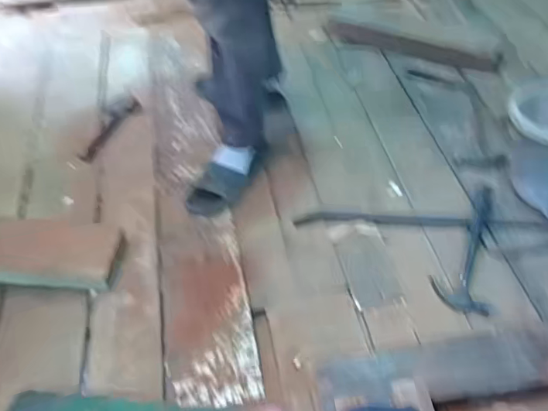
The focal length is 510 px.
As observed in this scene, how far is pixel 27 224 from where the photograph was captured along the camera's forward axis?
1247 millimetres

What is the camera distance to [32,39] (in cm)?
181.2

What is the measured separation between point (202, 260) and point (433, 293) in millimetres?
504

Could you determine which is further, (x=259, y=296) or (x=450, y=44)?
(x=450, y=44)

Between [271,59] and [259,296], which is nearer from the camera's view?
[259,296]

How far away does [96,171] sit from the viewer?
1364 mm

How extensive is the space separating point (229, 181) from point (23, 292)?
1.667ft

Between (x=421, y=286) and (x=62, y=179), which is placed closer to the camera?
(x=421, y=286)

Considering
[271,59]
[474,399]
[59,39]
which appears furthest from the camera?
[59,39]

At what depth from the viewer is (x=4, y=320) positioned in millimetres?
1095

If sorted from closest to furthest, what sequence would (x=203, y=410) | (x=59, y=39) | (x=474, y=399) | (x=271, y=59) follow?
(x=474, y=399)
(x=203, y=410)
(x=271, y=59)
(x=59, y=39)

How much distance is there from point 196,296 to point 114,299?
177 mm

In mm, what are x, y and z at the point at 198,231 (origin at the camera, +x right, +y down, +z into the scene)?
(-176, 60, 1210)

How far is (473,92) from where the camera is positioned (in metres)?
1.421

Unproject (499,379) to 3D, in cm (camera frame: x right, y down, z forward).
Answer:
(38.5, 29.7, 84.3)

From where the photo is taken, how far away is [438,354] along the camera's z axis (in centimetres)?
92.1

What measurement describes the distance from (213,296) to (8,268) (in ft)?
1.539

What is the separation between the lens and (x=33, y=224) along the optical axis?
1246 millimetres

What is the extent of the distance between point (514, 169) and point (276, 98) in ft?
2.295

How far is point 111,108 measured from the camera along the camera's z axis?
149.3 cm

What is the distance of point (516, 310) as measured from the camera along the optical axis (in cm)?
97.5

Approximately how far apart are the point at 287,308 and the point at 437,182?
501mm

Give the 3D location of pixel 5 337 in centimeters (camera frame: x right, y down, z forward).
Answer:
(-54.2, 26.8, 107.2)
